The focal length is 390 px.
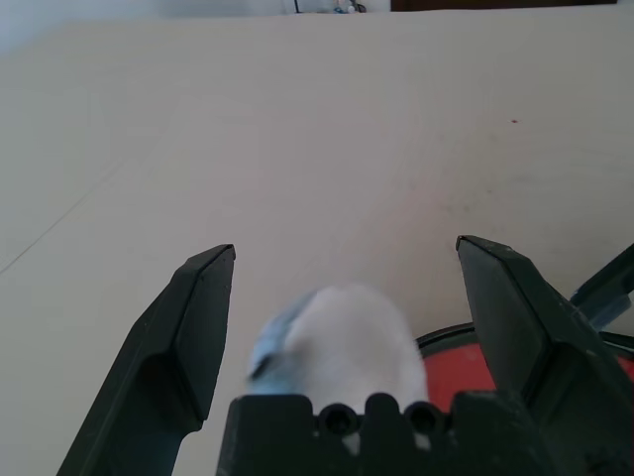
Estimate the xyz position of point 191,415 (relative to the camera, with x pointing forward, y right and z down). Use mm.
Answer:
(88, -28, 40)

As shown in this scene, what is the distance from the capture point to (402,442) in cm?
5.8

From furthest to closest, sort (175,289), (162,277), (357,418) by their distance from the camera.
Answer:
(162,277) → (175,289) → (357,418)

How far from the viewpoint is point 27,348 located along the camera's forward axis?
285mm

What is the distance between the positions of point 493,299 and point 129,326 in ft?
0.876

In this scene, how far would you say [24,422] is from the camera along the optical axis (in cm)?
24.5

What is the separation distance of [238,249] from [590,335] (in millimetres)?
280

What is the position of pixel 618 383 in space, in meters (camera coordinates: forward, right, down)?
(0.065, 0.050, 0.024)

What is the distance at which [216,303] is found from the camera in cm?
10.8

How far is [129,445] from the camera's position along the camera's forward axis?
6.7cm

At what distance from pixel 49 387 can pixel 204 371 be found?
0.774ft

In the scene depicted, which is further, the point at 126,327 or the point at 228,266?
the point at 126,327

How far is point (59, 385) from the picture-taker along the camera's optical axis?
0.261 meters

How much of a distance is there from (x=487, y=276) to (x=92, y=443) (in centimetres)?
9.4

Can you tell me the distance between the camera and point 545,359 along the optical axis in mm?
76

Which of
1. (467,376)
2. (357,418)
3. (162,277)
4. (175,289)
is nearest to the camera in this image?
(357,418)

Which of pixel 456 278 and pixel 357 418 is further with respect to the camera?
pixel 456 278

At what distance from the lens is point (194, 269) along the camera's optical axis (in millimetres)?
103

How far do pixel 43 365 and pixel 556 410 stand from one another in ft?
1.032

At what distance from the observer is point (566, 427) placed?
0.074m

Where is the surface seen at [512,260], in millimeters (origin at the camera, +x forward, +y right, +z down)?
(100, 50, 5)

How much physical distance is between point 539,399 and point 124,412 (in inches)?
3.15

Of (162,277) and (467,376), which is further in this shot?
(162,277)
